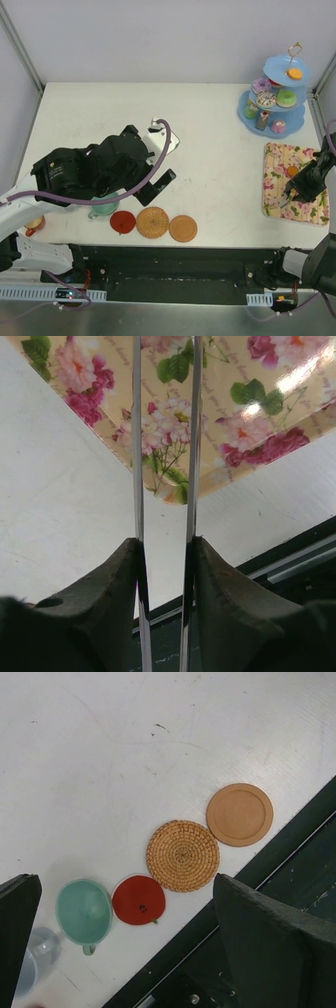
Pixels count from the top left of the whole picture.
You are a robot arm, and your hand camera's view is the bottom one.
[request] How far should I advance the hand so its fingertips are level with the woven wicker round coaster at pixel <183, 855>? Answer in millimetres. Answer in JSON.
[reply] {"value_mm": 196}
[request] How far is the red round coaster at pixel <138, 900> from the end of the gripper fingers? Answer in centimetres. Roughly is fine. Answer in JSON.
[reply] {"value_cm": 33}
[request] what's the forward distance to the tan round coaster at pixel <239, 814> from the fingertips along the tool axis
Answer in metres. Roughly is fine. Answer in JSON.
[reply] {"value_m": 0.23}
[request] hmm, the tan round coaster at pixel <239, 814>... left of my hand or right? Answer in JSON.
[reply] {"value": "right"}
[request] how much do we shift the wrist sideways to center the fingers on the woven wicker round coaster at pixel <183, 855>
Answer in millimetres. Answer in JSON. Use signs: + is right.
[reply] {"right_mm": 84}
